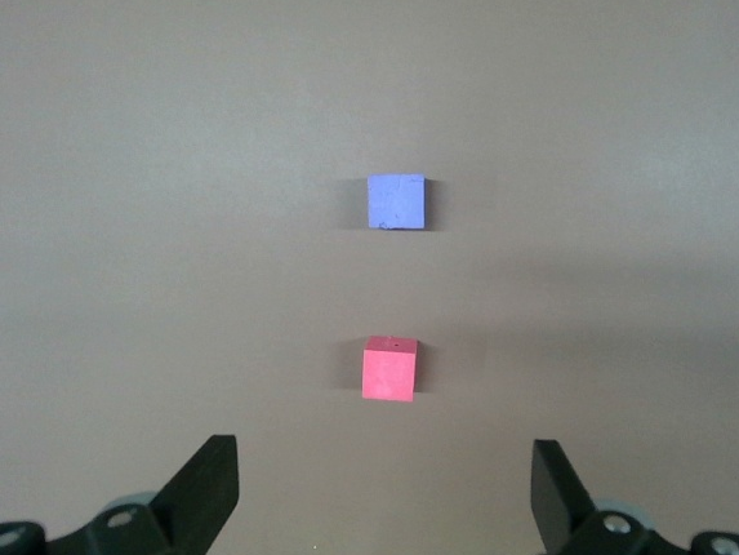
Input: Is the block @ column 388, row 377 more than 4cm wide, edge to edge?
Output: Yes.
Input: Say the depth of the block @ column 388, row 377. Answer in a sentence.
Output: Relative to the camera, the block @ column 388, row 377 sits at a depth of 58.0cm.
